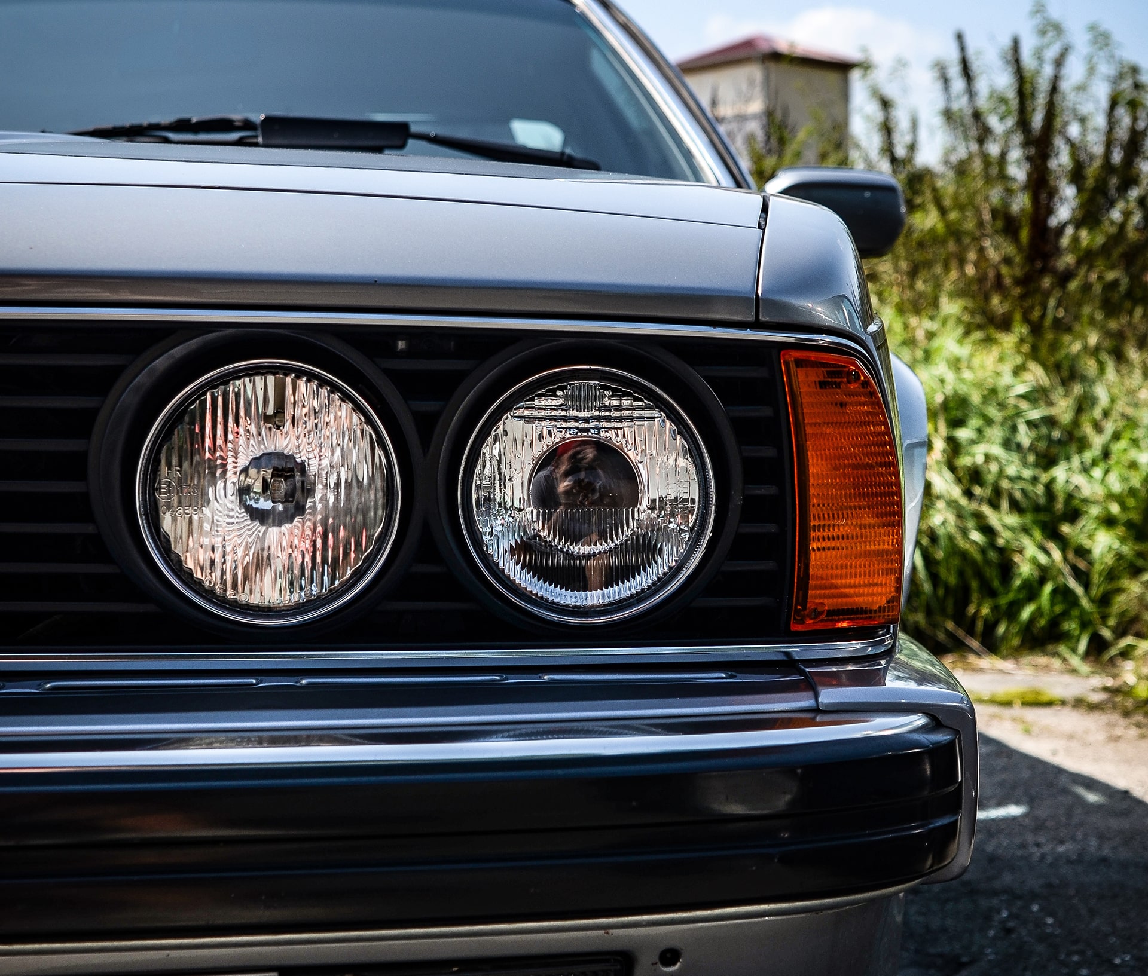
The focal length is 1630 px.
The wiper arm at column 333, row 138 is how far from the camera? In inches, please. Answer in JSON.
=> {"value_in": 50.8}
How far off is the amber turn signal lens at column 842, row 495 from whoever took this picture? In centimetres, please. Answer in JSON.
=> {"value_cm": 95.6}
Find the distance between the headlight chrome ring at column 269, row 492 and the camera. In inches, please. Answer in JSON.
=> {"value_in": 36.8}
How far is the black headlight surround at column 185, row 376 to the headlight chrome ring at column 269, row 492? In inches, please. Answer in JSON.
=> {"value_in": 3.2}
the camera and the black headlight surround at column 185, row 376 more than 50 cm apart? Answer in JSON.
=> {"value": true}
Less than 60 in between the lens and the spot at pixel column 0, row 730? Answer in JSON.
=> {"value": true}
